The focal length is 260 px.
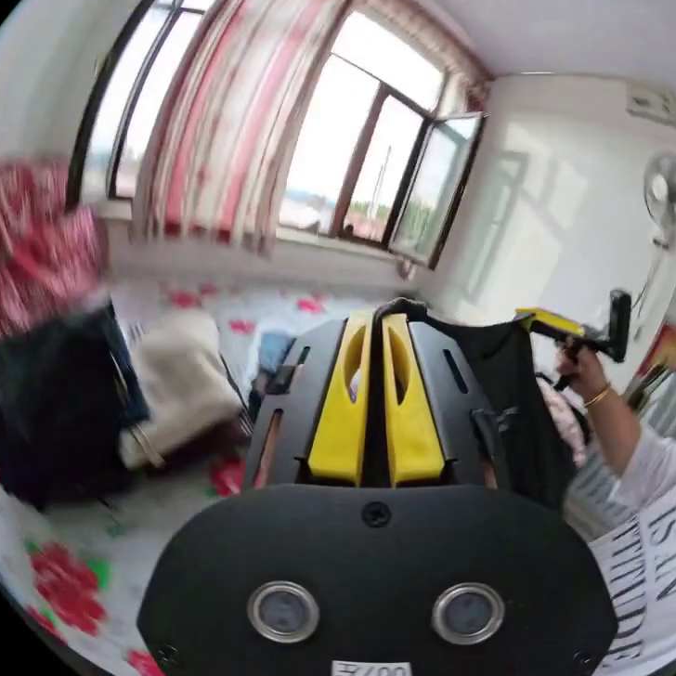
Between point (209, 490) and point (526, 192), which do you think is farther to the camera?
point (526, 192)

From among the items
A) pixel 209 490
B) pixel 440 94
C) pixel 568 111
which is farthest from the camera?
pixel 440 94

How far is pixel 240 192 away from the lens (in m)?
1.728

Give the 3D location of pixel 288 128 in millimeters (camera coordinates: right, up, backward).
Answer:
(-448, 1560, -1590)

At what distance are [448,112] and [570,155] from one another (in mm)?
1390

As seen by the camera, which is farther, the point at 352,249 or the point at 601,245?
the point at 352,249

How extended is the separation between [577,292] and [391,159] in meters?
2.271

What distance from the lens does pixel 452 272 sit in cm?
271.5

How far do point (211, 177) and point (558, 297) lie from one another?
118.59 inches

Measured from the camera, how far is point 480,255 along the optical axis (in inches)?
94.34

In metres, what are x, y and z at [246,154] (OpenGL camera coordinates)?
(-0.731, 1.309, -1.590)

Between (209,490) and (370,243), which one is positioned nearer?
(209,490)

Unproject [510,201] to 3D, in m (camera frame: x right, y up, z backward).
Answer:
(1.683, 1.348, -1.988)

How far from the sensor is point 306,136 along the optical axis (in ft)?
5.983

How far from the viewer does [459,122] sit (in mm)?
1918

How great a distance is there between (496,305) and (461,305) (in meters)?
0.431

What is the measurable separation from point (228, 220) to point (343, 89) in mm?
1534

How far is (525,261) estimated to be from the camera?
1.983 m

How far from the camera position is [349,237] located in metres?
2.641

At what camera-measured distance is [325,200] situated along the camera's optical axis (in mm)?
2262

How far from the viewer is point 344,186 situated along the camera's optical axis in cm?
226.2

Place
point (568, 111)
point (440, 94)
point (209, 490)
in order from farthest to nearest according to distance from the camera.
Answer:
1. point (440, 94)
2. point (568, 111)
3. point (209, 490)

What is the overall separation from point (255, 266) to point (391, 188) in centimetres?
167.5
